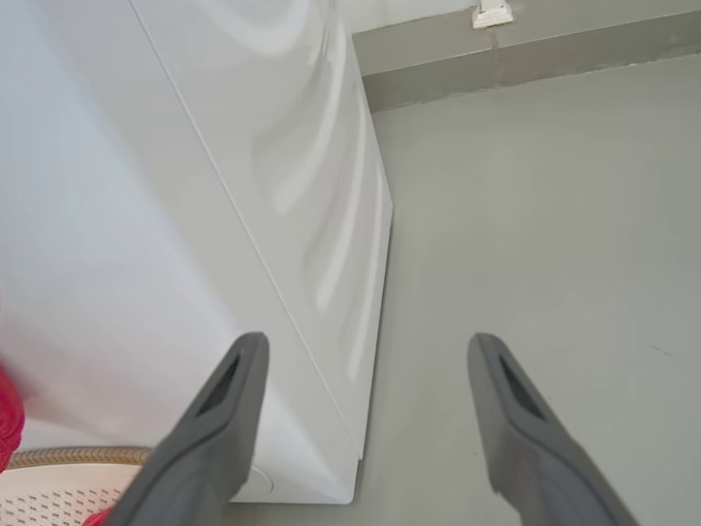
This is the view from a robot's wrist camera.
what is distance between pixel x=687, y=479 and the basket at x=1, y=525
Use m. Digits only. 0.547
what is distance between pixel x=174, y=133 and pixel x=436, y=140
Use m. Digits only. 0.662
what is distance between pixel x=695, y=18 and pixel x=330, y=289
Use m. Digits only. 0.801
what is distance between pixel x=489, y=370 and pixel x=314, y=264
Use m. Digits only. 0.297
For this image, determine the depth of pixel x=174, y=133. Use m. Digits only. 0.223
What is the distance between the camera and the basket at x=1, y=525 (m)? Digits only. 0.409
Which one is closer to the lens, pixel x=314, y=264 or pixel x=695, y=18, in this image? pixel x=314, y=264
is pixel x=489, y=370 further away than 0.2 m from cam no
